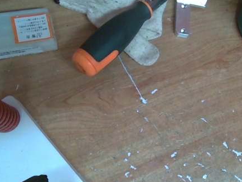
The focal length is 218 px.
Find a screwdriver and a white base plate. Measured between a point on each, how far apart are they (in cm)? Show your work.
Screwdriver: at (115, 33), depth ≈ 24.9 cm
White base plate: at (20, 162), depth ≈ 22.6 cm
Difference in the image plane ≈ 17.2 cm
Depth difference = 24.9 − 22.6 = 2.3 cm
Straight-line distance = √(difference in the image plane² + depth difference²) = √(17.2² + 2.3²) = 17.4 cm
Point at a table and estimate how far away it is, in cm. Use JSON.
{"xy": [192, 128], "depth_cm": 28.7}
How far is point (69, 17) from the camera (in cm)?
28.3
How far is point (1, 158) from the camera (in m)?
0.223
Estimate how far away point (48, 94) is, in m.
0.260
